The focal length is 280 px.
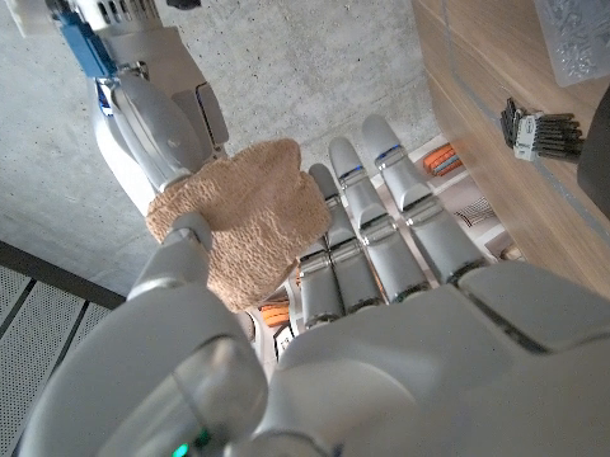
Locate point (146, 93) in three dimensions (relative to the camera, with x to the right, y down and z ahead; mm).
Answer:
(-86, -68, 164)

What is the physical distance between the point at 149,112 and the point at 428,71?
0.760 m

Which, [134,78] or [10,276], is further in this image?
[10,276]

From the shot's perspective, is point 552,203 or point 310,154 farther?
point 310,154

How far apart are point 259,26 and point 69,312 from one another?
1.284m

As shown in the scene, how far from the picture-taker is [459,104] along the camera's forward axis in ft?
1.905

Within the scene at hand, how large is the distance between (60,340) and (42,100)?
85.9 centimetres

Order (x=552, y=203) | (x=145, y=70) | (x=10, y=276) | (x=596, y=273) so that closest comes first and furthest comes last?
(x=145, y=70) → (x=596, y=273) → (x=552, y=203) → (x=10, y=276)

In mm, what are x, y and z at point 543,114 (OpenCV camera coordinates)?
(270, -118, 306)

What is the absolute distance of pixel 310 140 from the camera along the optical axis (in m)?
0.896

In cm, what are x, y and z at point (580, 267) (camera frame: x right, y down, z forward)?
(36.0, 4.7, 34.5)

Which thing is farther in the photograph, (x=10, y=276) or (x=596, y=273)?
(x=10, y=276)

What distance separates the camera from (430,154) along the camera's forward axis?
2.743ft

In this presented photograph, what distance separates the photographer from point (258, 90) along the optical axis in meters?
0.795

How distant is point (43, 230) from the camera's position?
111.6 cm

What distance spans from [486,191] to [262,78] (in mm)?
617

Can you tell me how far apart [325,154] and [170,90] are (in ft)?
2.485

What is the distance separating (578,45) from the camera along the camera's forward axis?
0.686 feet

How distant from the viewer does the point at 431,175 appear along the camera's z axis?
31.56 inches

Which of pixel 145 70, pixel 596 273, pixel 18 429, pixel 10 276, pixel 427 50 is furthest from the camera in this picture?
pixel 10 276

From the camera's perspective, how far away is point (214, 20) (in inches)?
26.94

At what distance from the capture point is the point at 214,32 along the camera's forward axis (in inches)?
27.57

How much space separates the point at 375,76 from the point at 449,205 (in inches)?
14.85
